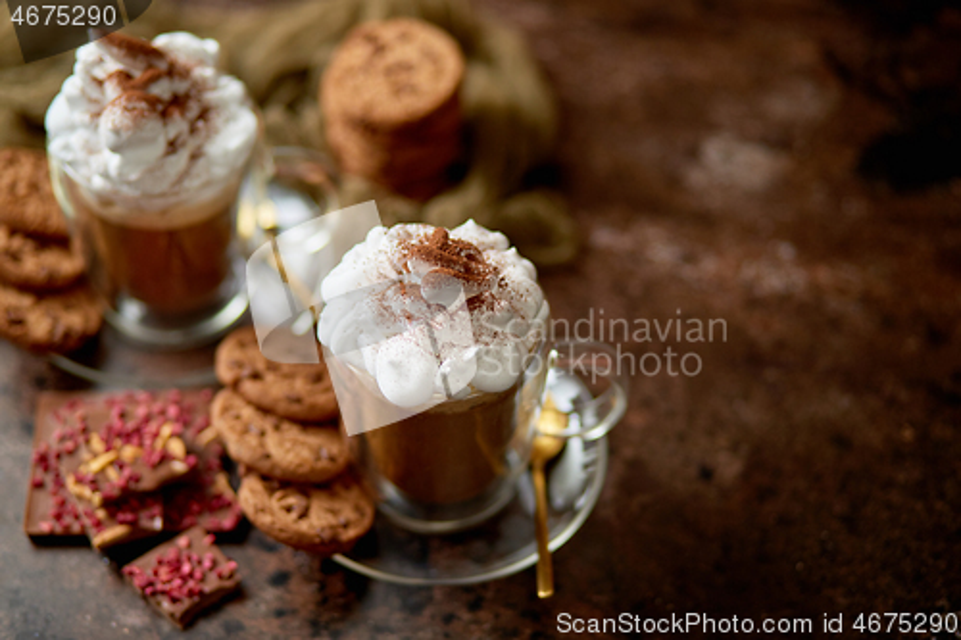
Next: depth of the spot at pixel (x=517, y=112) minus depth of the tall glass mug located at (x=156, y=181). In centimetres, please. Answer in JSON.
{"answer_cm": 13.2}
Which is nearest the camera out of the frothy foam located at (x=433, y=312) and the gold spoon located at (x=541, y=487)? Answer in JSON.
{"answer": "frothy foam"}
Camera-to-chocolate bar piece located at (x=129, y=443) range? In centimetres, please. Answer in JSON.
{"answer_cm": 49.3}
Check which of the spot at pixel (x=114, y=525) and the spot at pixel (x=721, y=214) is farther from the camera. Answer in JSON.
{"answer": "spot at pixel (x=721, y=214)"}
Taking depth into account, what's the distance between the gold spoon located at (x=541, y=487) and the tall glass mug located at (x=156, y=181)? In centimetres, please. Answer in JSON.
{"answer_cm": 20.2}
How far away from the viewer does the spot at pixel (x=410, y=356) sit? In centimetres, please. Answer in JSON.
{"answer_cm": 42.5}
